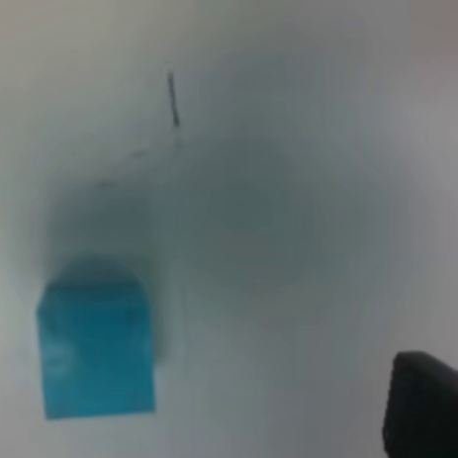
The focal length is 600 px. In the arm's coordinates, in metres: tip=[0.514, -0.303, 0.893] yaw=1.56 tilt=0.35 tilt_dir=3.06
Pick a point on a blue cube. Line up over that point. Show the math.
Blue cube: pixel (97, 346)
Going straight down, the gripper lands at: (135, 310)
Gap right in the image: about -0.014 m
Gap up in the image: about -0.013 m
Image right, in the arm's axes = (cos(yaw), sin(yaw)) = (cos(1.56), sin(1.56)) = (0.011, 1.000)
Image up, in the arm's axes = (-sin(yaw), cos(yaw)) = (-1.000, 0.011)
Move = gap right * image right + gap up * image up = -0.014 * (0.011, 1.000) + (-0.013) * (-1.000, 0.011) = (0.013, -0.014) m
New position = tip + move = (0.514, -0.303) + (0.013, -0.014) = (0.527, -0.317) m
Length of the move = sqrt(0.013^2 + (-0.014)^2) = 0.019 m
Lined up before the move (within 0.02 m)? 0.019 < 0.02, so yes
